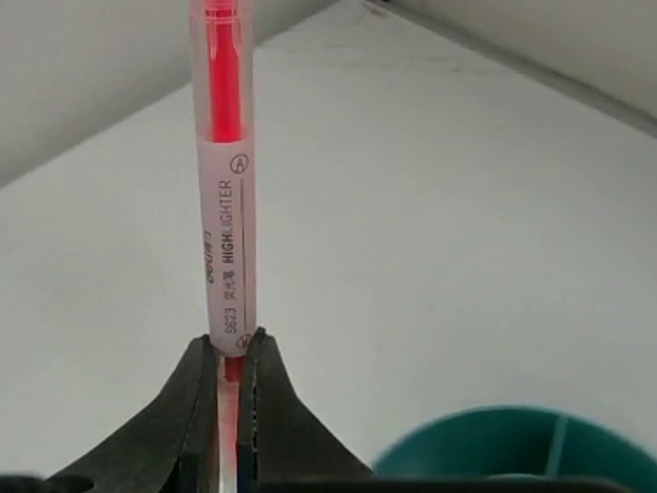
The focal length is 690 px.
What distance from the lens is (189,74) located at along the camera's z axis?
0.74 meters

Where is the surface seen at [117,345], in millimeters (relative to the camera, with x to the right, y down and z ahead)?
(-155, 73, 492)

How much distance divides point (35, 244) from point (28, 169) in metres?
0.14

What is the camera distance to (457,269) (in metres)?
0.48

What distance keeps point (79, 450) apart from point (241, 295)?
14.09 inches

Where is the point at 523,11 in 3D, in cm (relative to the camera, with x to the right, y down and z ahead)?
(17.0, -20.7, 62.7)

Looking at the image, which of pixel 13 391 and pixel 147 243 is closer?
pixel 13 391

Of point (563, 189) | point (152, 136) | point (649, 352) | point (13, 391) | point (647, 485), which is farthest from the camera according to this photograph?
point (152, 136)

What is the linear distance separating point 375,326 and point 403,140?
19.5 cm

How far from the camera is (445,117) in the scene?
602mm

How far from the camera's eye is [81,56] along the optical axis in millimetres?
665

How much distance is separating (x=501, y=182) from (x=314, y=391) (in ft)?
0.72

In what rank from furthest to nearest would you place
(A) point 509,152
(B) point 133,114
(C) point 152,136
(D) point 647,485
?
(B) point 133,114 > (C) point 152,136 > (A) point 509,152 > (D) point 647,485

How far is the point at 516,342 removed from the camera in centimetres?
43.7

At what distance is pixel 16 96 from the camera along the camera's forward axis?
64.7 cm

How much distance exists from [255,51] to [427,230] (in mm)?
341

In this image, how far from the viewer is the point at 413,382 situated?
429mm

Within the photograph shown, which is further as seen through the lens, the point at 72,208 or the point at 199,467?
the point at 72,208

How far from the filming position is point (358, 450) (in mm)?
404

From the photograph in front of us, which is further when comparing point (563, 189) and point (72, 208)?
point (72, 208)

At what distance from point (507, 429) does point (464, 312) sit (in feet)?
0.50

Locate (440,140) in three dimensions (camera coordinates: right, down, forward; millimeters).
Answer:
(91, -88, 584)

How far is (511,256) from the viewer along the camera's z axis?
48.4cm
